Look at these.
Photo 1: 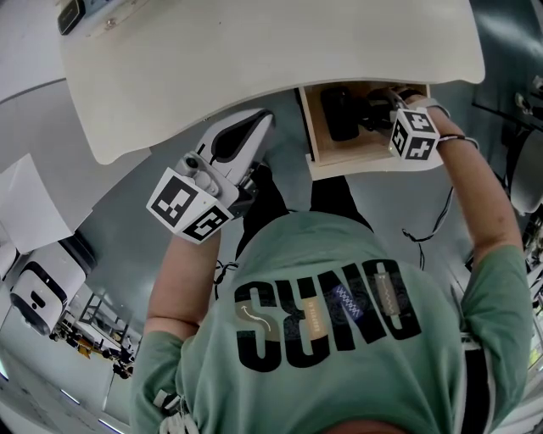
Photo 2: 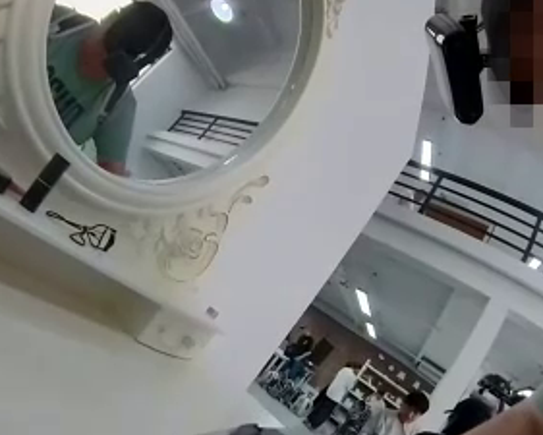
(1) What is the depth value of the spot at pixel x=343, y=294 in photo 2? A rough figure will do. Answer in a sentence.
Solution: By my estimate, the spot at pixel x=343, y=294 in photo 2 is 5.33 m from the camera.
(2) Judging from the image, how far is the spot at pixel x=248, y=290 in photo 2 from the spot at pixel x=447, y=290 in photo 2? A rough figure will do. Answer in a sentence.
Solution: In the real scene, the spot at pixel x=248, y=290 in photo 2 and the spot at pixel x=447, y=290 in photo 2 are separated by 3.70 m, point to point.
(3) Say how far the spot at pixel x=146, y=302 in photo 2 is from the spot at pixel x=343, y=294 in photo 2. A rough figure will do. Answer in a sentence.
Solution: The spot at pixel x=146, y=302 in photo 2 and the spot at pixel x=343, y=294 in photo 2 are 5.29 m apart.
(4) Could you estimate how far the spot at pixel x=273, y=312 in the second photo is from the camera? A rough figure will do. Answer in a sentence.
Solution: The spot at pixel x=273, y=312 in the second photo sits 0.98 m from the camera.
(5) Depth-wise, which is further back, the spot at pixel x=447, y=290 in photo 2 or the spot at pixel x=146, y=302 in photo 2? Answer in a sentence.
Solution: Given the spot at pixel x=447, y=290 in photo 2 and the spot at pixel x=146, y=302 in photo 2, the farther one from the lens is the spot at pixel x=447, y=290 in photo 2.
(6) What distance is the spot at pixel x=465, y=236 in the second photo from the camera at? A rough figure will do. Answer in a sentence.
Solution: The depth of the spot at pixel x=465, y=236 in the second photo is 2.93 m.
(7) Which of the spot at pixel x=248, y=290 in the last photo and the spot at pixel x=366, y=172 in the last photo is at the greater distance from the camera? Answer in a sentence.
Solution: Between the spot at pixel x=248, y=290 in the last photo and the spot at pixel x=366, y=172 in the last photo, the greater distance from the camera belongs to the spot at pixel x=366, y=172 in the last photo.
